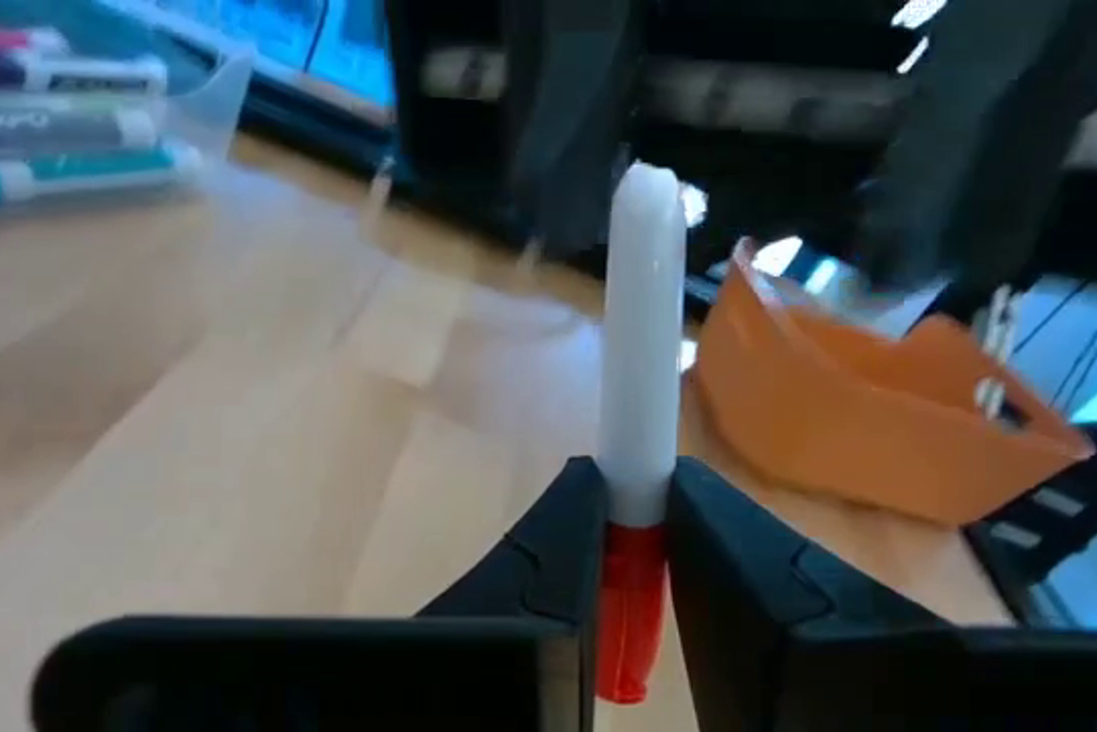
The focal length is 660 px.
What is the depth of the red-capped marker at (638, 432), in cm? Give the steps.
Real span ≈ 1.0 cm
Endpoints: (603, 431), (676, 435)
Span in the image = √((676 - 603)² + (435 - 431)²) = 73 px
Distance = focal length × real span / span in the image = 660 × 1.0 / 73 = 9.0 cm
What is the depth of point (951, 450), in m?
0.341
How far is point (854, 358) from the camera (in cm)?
46.1
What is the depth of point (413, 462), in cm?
26.6
